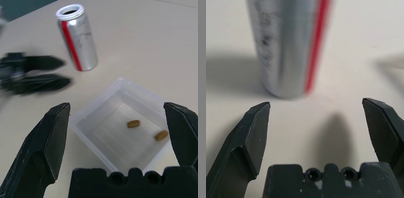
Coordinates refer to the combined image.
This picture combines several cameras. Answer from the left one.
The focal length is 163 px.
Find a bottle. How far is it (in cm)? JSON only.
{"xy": [77, 38], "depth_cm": 31.4}
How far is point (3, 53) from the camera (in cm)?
48.7
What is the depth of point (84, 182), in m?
0.059
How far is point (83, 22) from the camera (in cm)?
30.1
